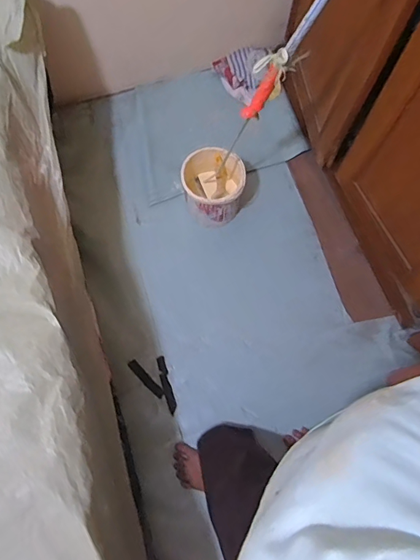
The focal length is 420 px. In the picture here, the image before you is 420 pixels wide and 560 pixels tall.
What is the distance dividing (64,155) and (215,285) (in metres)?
0.677

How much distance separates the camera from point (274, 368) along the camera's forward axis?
1275 millimetres

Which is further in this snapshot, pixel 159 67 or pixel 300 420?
pixel 159 67

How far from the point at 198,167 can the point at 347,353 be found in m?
0.728

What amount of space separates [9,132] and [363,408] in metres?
0.869

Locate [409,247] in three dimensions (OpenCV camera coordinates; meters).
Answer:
(0.549, -0.089, 1.161)

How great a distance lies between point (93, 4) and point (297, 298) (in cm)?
122.3

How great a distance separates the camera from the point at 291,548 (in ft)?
0.883

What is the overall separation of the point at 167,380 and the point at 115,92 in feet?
3.572

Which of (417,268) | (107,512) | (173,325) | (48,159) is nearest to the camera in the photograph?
(107,512)

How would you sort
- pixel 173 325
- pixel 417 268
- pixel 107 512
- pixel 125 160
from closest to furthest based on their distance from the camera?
1. pixel 107 512
2. pixel 417 268
3. pixel 173 325
4. pixel 125 160

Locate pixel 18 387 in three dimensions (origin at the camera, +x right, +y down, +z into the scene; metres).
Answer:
(-0.317, 0.178, 0.700)

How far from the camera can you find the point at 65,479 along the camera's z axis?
66.6 centimetres

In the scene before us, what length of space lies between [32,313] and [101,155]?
880 millimetres

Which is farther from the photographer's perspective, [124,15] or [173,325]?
[124,15]

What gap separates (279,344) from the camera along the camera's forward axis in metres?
1.294

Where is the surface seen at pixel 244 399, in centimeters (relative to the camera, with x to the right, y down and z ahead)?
(10.1, 35.2, 124.7)

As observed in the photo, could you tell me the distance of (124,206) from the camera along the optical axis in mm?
1424

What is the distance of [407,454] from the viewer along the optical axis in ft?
0.856

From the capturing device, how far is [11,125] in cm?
89.8

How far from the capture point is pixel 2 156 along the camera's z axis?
0.831m

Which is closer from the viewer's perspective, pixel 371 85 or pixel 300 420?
pixel 371 85

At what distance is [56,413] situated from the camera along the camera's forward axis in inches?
27.76
